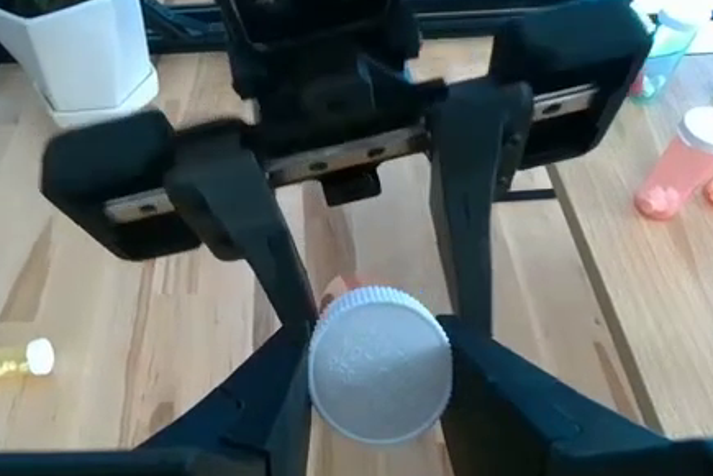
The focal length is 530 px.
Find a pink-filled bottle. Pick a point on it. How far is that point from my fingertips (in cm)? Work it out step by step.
Where the fingertips would meet: pixel (376, 339), depth ≈ 10.9 cm
Pink-filled bottle: pixel (710, 133), depth ≈ 25.2 cm
Ahead = object depth − fingertip depth = 25.2 − 10.9 = 14.3 cm
Right of the fingertips ≈ 17.4 cm
Down from the fingertips ≈ -7.3 cm
Total distance = √(ahead² + right² + down²) = √(14.3² + 17.4² + (-7.3)²) = 23.7 cm
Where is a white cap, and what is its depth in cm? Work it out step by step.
Pixel: (377, 357)
Opposite edges: (380, 288), (380, 443)
Size in the image = 443 − 288 = 155 px
Actual size ≈ 2.7 cm
Depth = focal length × actual size / size in the image = 530 × 2.7 / 155 = 9.2 cm
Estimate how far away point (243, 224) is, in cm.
16.2
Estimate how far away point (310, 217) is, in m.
0.493
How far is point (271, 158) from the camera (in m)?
0.175
